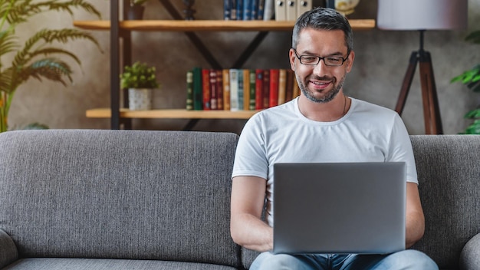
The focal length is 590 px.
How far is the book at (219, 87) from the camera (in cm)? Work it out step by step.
Opposite edges: (218, 70), (219, 109)
Physical span ≈ 20.9 cm
Span in the image = √((219 - 218)² + (109 - 70)²) = 39 px
Depth = focal length × physical span / span in the image = 590 × 20.9 / 39 = 316.2 cm
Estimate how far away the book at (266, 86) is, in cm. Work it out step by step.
Opposite edges: (266, 69), (266, 108)
Physical span ≈ 20.1 cm
Span in the image = 108 - 69 = 39 px
Depth = focal length × physical span / span in the image = 590 × 20.1 / 39 = 304.1 cm
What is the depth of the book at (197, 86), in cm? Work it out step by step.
Opposite edges: (197, 67), (197, 110)
Physical span ≈ 22.6 cm
Span in the image = 110 - 67 = 43 px
Depth = focal length × physical span / span in the image = 590 × 22.6 / 43 = 310.1 cm
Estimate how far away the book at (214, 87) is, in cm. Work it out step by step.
Opposite edges: (213, 70), (213, 109)
Physical span ≈ 20.9 cm
Span in the image = 109 - 70 = 39 px
Depth = focal length × physical span / span in the image = 590 × 20.9 / 39 = 316.2 cm
